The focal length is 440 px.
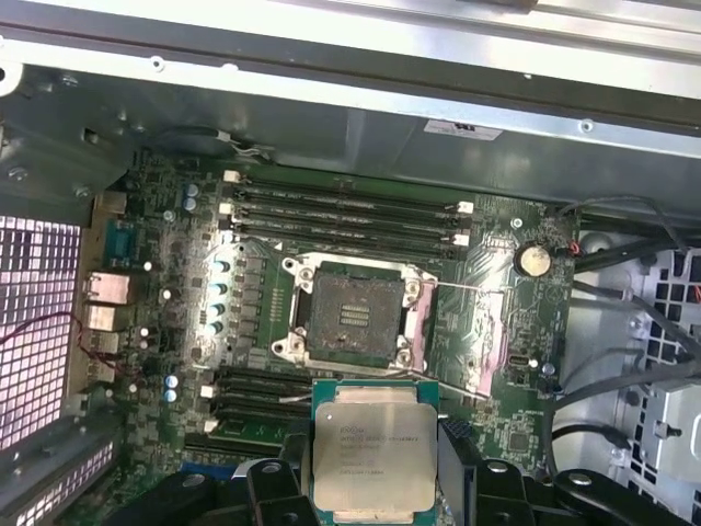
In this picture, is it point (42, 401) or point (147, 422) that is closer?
point (42, 401)

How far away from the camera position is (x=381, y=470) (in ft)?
0.496

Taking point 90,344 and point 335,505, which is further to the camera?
point 90,344

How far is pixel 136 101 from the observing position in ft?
0.640

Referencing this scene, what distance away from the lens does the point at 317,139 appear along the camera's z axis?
22.3 centimetres

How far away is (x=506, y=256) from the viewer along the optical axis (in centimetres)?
29.1

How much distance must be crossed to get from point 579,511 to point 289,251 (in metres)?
0.219

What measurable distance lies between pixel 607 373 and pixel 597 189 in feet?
0.469

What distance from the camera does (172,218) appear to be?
28.3 centimetres

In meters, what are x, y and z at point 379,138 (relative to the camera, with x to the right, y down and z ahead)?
(0.015, -0.062, 0.205)

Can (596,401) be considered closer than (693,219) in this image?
No

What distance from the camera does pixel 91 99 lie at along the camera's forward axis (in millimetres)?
187

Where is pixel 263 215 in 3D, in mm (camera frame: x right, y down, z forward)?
(-56, -35, 284)

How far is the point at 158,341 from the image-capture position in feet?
0.932

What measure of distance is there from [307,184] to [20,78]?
167 mm

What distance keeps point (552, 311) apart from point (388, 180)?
14.2 centimetres

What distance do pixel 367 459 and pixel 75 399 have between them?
0.661 ft

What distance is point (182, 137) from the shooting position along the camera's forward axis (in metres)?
0.237

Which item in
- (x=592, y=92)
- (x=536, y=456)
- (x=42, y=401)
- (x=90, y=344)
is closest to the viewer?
(x=592, y=92)

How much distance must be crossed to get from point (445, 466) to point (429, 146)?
0.141 m

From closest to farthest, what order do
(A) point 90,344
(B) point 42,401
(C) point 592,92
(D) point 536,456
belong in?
(C) point 592,92 → (B) point 42,401 → (A) point 90,344 → (D) point 536,456

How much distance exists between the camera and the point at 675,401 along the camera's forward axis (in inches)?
8.32

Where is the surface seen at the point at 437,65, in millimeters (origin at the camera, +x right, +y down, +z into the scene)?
(28, -65, 136)
